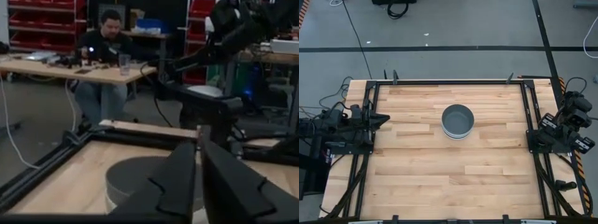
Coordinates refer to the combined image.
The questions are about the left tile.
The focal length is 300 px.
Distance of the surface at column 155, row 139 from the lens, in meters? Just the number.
0.89
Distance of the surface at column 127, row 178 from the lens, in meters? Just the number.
0.46
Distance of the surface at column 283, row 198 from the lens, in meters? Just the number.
0.06
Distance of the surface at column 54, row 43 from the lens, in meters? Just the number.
4.81
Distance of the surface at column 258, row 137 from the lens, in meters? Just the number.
0.92
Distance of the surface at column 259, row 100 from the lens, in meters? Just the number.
2.82
